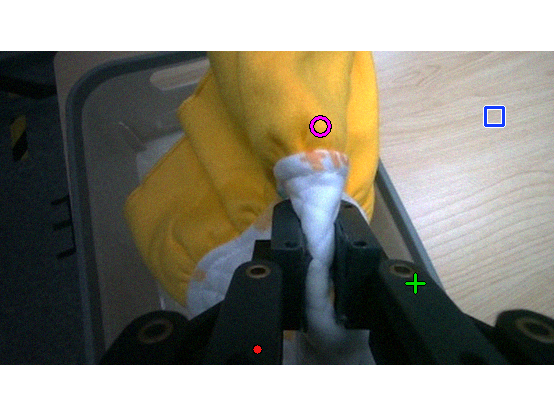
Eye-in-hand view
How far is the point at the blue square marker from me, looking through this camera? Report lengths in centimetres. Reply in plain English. The point at the blue square marker appears at a camera distance of 31 centimeters.
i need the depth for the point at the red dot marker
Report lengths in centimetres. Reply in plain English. The depth of the point at the red dot marker is 5 centimeters.
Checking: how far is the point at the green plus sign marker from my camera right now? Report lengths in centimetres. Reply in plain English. The point at the green plus sign marker appears at a camera distance of 7 centimeters.
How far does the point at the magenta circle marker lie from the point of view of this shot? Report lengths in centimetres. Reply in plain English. The range from the camera to the point at the magenta circle marker is 9 centimeters.
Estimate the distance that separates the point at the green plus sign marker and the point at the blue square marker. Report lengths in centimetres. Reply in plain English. The real-world distance between the point at the green plus sign marker and the point at the blue square marker is approximately 34 centimeters.
